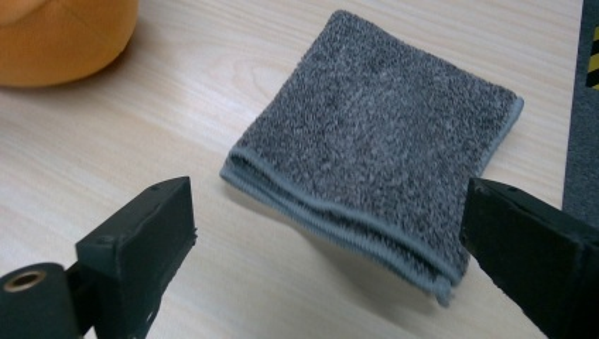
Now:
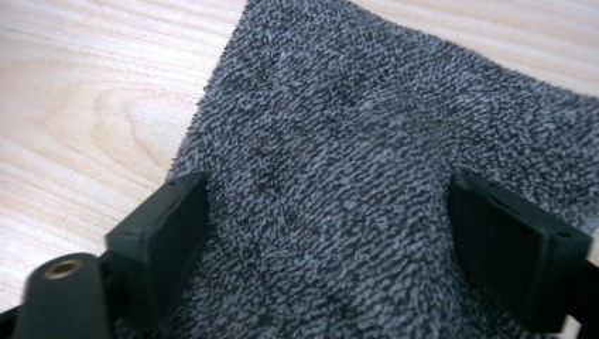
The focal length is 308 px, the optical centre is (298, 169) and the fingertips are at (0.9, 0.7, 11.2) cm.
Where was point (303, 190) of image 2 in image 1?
[348, 109]
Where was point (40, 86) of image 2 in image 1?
[205, 54]
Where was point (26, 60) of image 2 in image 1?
[197, 40]
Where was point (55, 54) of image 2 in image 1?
[213, 39]
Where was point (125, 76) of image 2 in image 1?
[251, 54]
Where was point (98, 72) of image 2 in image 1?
[236, 50]
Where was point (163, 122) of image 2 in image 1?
[270, 77]
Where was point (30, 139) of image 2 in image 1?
[199, 78]
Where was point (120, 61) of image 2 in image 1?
[249, 46]
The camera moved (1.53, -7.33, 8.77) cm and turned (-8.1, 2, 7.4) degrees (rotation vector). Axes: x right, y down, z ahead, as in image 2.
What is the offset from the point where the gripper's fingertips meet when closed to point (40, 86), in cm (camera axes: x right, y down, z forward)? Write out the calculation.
Same point in image 1: (205, 54)
Lens distortion: small
With the camera's turn undone = (205, 54) rotated by (8.1, -2, -7.4) degrees = (169, 15)
Parallax in x = 169 - 40 = 129 px
Pixels from centre = 169 - 298 = -129 px
Depth = (focal length * move right - pixels from centre * move ahead) / parallax = (308 * 1.53 - (-129) * 8.77) / 129 = (471.24 - (-1131.33)) / 129 = 1602.57 / 129 = 12.4 cm
Right of the camera = (x - centre x) * depth / focal length = (40 - 298) * 12.4 / 308 = -10.4 cm
Down from the camera = (y - centre y) * depth / focal length = (86 - 169) * 12.4 / 308 = -3.3 cm
Offset = (right, down, depth) - fingertips = (-10.4, -3.3, 12.4) - (0.9, 0.7, 11.2) = (-11.3, -4.0, 1.2) cm
Between the fingers? no
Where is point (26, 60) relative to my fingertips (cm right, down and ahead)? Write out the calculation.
Same point in image 1: (197, 40)
Lens distortion: small
With the camera's turn undone = (197, 40) rotated by (8.1, -2, -7.4) degrees = (157, 0)
Parallax in x = 157 - 26 = 131 px
Pixels from centre = 157 - 298 = -141 px
Depth = (focal length * move right - pixels from centre * move ahead) / parallax = (308 * 1.53 - (-141) * 8.77) / 131 = (471.24 - (-1236.57)) / 131 = 1707.81 / 131 = 13.0 cm
Right of the camera = (x - centre x) * depth / focal length = (26 - 298) * 13.0 / 308 = -11.5 cm
Down from the camera = (y - centre y) * depth / focal length = (60 - 169) * 13.0 / 308 = -4.6 cm
Offset = (right, down, depth) - fingertips = (-11.5, -4.6, 13.0) - (0.9, 0.7, 11.2) = (-12.4, -5.3, 1.8) cm
Between the fingers? no
